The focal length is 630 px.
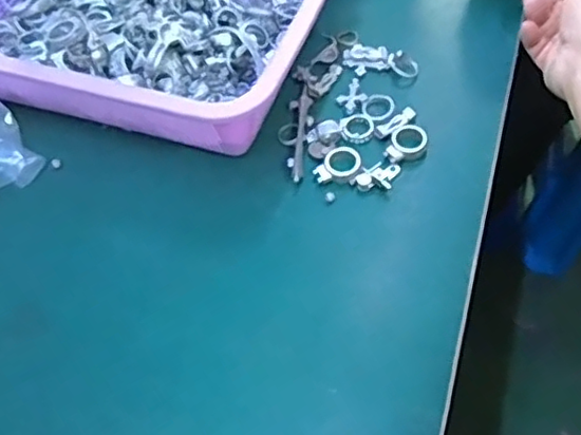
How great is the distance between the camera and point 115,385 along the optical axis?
0.386m

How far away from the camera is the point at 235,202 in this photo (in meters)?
0.447

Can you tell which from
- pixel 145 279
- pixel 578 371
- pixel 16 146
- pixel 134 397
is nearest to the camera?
pixel 134 397

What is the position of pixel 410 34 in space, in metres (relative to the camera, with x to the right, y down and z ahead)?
(0.100, -0.150, 0.523)

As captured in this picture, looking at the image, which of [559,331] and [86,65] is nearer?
[86,65]

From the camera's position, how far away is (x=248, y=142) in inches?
18.12

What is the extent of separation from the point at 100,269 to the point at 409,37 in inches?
11.95

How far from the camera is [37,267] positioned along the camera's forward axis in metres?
0.440

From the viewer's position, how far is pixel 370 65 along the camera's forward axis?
508mm

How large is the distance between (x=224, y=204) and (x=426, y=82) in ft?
0.610

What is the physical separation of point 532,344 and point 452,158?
0.717 metres

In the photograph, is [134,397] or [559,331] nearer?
[134,397]

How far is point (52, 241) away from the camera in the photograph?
1.480 feet

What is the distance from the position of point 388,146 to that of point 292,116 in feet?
0.260

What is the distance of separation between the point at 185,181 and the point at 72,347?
0.452 feet

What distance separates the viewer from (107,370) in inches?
15.44

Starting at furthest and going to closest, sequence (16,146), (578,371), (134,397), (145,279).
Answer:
(578,371), (16,146), (145,279), (134,397)

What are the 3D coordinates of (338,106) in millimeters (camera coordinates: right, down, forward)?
(38, -84, 487)

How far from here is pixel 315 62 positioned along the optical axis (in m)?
0.513

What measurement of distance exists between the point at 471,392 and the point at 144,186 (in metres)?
0.748

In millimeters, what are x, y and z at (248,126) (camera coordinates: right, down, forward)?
(-28, -62, 444)

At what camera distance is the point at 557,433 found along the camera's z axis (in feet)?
3.250

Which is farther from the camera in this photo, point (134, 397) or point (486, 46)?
point (486, 46)
